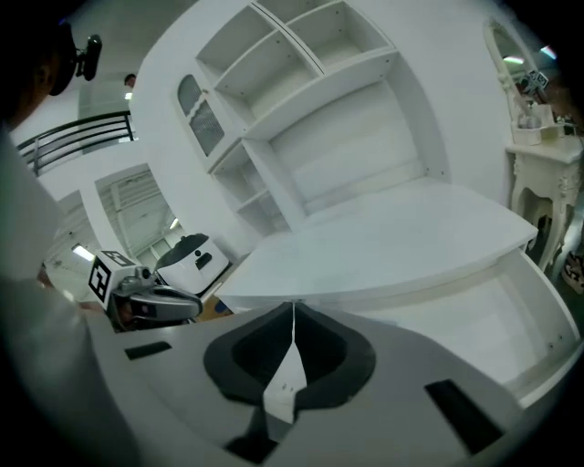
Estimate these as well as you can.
the spot at pixel (406, 187) camera range - 49.4 cm
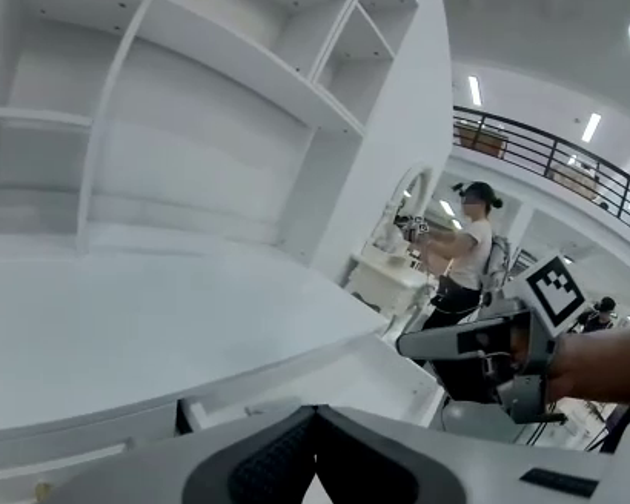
the spot at pixel (404, 305) camera range - 153.1 cm
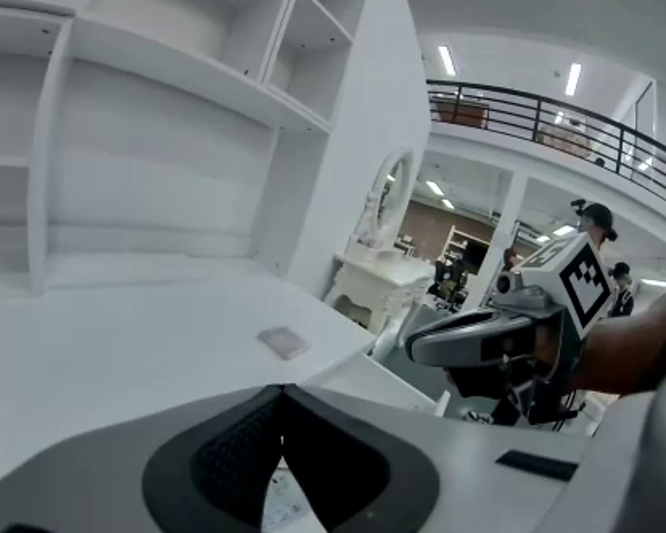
the spot at pixel (264, 102) camera range - 55.6 cm
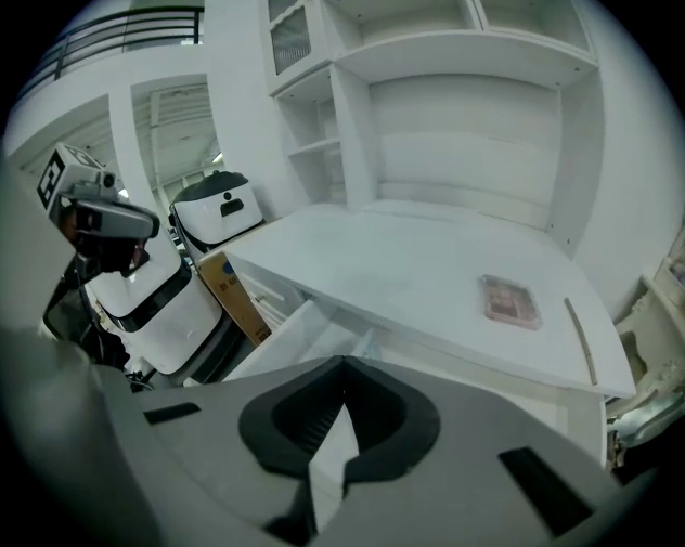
the spot at pixel (315, 169) camera range - 68.8 cm
